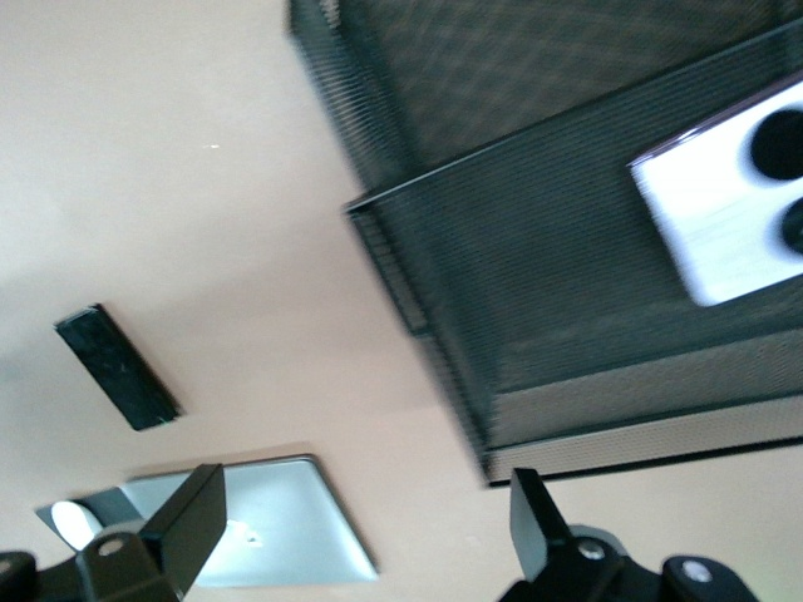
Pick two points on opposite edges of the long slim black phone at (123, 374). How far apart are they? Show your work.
Actual size ≈ 15.9 cm
Edges: (75, 313), (162, 424)
Size in pixels = √((162 − 75)² + (424 − 313)²) = 141 px
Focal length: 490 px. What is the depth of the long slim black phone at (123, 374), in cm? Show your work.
Depth = focal length × actual size ÷ size in pixels = 490 × 15.9 ÷ 141 = 55.3 cm
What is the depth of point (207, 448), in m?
0.590
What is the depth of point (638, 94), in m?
0.209
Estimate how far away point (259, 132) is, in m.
0.394
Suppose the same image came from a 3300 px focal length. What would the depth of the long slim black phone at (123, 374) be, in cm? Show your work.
Depth = focal length × actual size ÷ size in pixels = 3300 × 15.9 ÷ 141 = 372.1 cm
